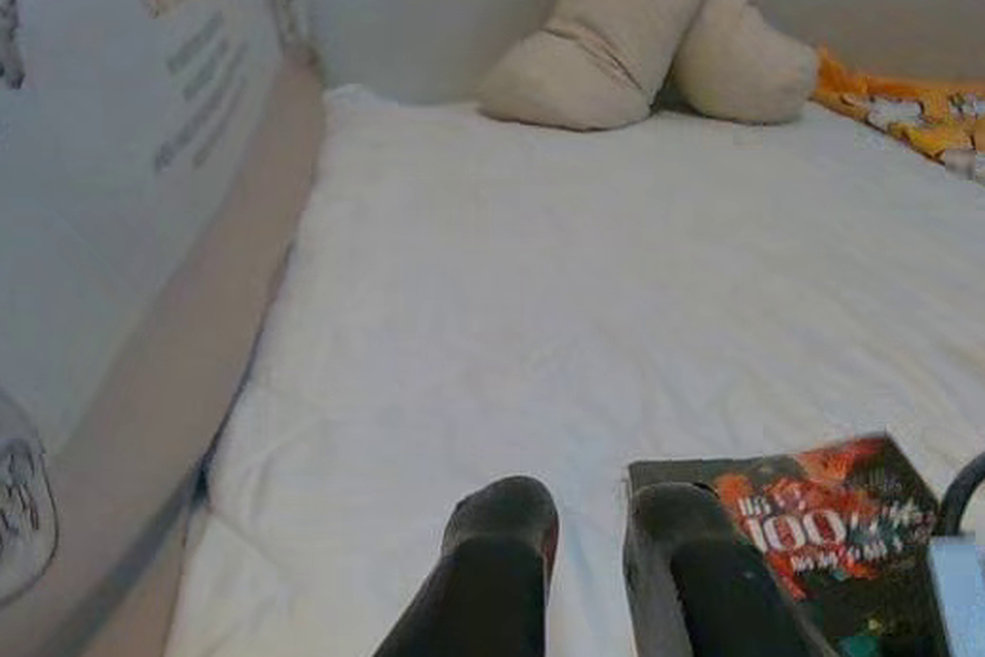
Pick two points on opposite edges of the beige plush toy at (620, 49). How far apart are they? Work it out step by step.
Real size: about 42.0 cm
Edge pixels: (513, 49), (809, 49)
Apparent size = 809 - 513 = 296 px
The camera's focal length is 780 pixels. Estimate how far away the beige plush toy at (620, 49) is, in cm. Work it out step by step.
Depth = focal length * real size / apparent size = 780 * 42.0 / 296 = 110.7 cm
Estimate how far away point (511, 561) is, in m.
0.077
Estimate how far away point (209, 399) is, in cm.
44.7
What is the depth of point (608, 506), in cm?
41.4
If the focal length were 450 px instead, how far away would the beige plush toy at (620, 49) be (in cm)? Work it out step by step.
Depth = focal length * real size / apparent size = 450 * 42.0 / 296 = 63.9 cm
